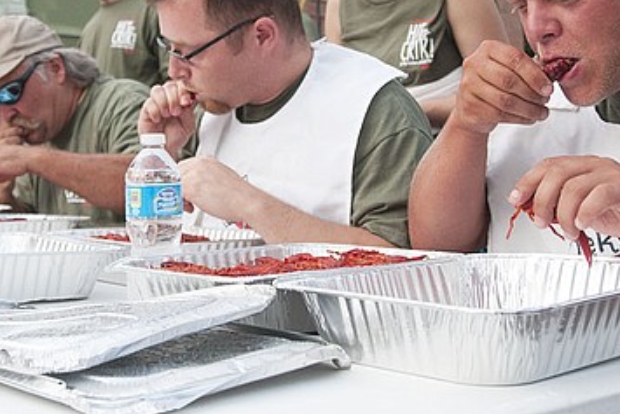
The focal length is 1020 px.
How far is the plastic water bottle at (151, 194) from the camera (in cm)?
162.2
